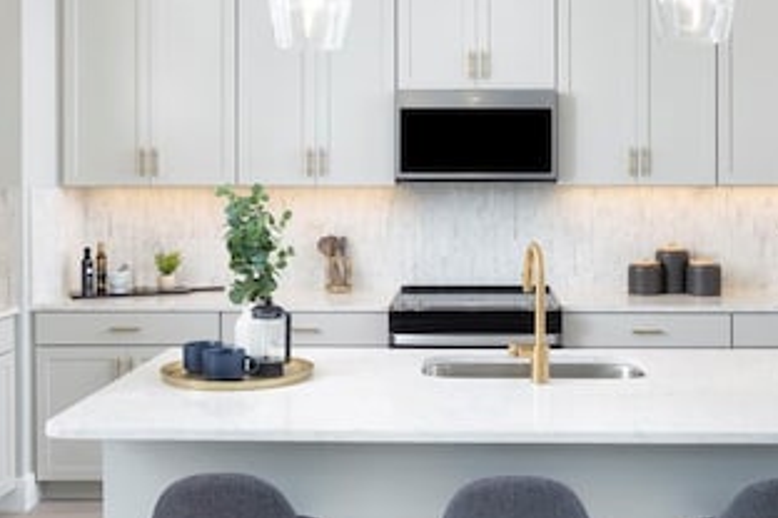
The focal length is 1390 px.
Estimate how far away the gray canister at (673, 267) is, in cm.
652.7
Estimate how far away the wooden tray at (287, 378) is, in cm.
367.8
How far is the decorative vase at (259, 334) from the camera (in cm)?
375.8
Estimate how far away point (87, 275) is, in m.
6.488
